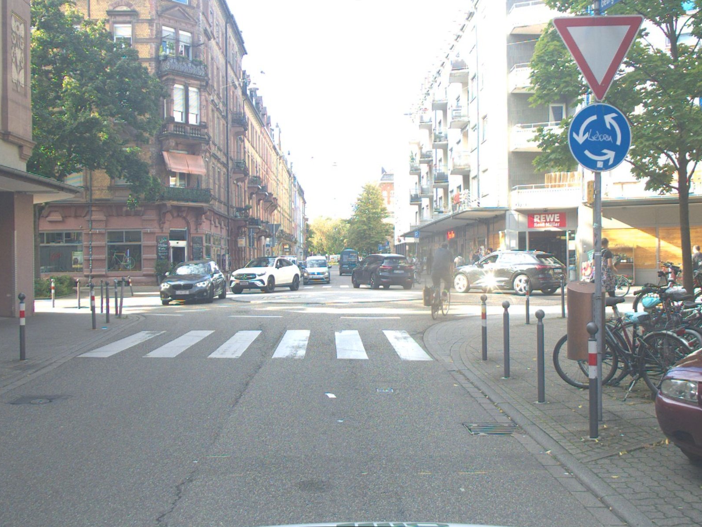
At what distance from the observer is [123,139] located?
31799mm

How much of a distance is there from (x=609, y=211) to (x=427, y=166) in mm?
28885

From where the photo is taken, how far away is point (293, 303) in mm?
22966

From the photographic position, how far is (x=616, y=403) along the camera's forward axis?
683cm

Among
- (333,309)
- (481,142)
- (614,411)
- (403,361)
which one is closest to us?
(614,411)

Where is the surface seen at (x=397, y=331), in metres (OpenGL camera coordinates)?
(0.95, -1.33, -14.58)

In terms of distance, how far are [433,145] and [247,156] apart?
20693 mm

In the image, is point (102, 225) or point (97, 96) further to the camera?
point (102, 225)

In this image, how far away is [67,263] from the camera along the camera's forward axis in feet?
131

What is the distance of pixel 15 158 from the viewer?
17471mm

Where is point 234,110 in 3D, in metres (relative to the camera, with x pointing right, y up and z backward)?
(-9.17, 11.50, -56.00)

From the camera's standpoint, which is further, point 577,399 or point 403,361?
point 403,361

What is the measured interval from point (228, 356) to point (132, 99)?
2590 cm

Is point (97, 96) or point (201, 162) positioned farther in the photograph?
point (201, 162)

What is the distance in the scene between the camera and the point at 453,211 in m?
42.2

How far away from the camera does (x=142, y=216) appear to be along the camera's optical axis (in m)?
39.7

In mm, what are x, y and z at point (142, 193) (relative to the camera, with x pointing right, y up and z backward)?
(-10083, 3233, -34372)

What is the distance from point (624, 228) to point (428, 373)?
2508 centimetres

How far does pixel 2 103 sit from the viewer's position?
54.7ft

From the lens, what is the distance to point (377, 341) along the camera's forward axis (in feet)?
42.5

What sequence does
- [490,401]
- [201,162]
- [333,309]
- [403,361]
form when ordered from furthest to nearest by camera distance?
[201,162]
[333,309]
[403,361]
[490,401]

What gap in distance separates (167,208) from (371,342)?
28.9 meters

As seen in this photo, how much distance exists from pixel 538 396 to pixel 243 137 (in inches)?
2220
